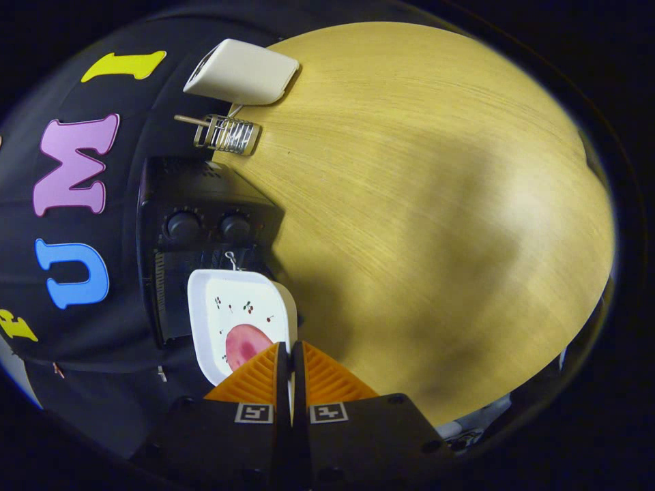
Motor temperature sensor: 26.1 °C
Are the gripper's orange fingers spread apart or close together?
Close together
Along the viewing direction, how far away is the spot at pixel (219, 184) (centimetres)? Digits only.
27.3
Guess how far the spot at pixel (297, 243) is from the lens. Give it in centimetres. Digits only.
29.8
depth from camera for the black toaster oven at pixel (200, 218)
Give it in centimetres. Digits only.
22.0
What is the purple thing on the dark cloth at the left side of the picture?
A letter M
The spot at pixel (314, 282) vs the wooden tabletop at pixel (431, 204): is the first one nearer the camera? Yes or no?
No
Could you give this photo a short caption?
Gripper over a patterned dish by a wooden table
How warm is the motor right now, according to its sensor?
The motor temperature sensor reads 26.1 °C.
